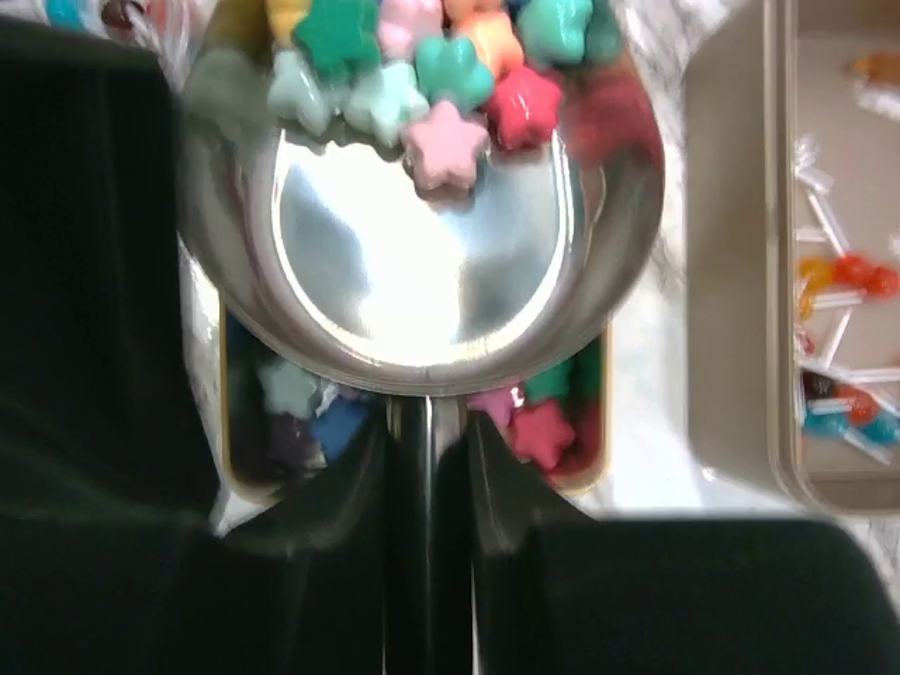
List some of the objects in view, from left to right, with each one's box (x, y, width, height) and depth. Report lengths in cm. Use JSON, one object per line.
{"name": "star-shaped candy", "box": [257, 357, 62, 62], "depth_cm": 18.8}
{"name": "star-shaped candy", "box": [267, 49, 79, 87], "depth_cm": 15.0}
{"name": "star-shaped candy", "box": [292, 0, 89, 80], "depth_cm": 14.6}
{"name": "star-shaped candy", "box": [343, 62, 86, 86], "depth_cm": 15.2}
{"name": "star-shaped candy", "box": [402, 100, 86, 90], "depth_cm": 15.1}
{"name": "star-shaped candy", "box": [415, 37, 80, 75], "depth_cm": 15.0}
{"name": "star-shaped candy", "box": [454, 11, 71, 69], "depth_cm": 15.4}
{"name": "star-shaped candy", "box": [484, 66, 78, 84], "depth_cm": 15.4}
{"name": "star-shaped candy", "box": [516, 0, 77, 66], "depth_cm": 15.4}
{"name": "star-shaped candy", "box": [525, 359, 49, 46], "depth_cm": 19.5}
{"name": "beige plastic bin", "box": [686, 0, 214, 515], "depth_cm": 16.9}

